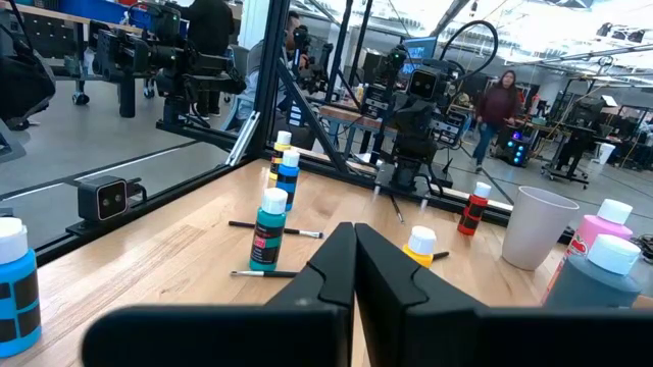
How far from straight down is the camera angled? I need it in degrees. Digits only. 70
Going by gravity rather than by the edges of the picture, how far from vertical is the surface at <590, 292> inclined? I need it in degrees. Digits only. 3
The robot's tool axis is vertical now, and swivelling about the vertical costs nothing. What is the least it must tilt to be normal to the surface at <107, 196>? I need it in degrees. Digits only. 85
